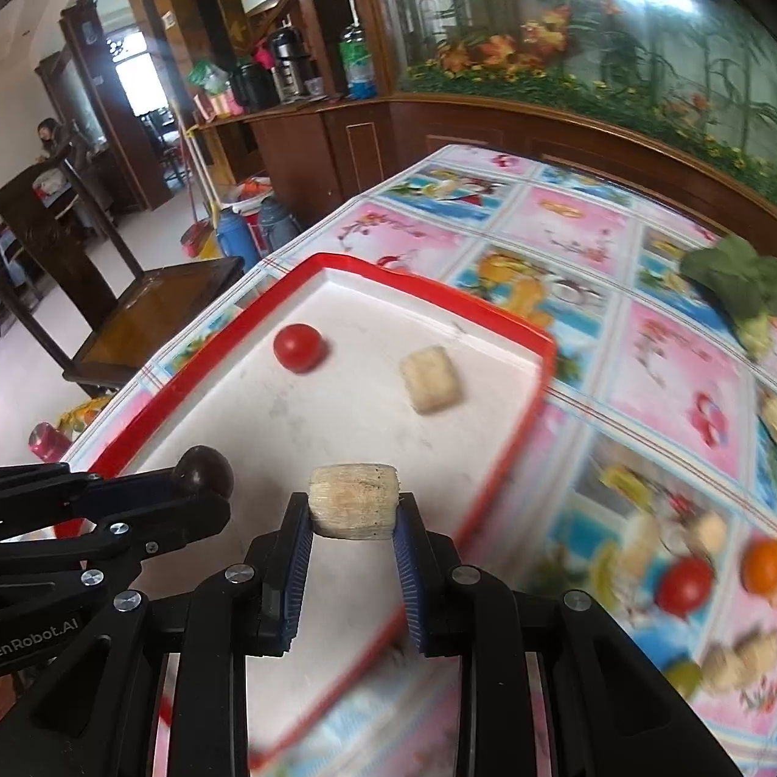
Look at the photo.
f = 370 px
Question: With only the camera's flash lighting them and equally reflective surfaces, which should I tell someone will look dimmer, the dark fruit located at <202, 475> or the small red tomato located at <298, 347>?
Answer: the small red tomato

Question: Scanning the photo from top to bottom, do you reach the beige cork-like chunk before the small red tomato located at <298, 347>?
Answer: no

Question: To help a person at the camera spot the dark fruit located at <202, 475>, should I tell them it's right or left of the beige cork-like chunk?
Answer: left

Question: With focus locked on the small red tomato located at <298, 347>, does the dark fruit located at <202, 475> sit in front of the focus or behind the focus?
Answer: in front of the focus

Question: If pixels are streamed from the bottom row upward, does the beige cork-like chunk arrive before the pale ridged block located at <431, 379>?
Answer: yes

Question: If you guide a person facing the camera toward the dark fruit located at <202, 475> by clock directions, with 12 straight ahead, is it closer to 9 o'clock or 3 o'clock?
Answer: 3 o'clock

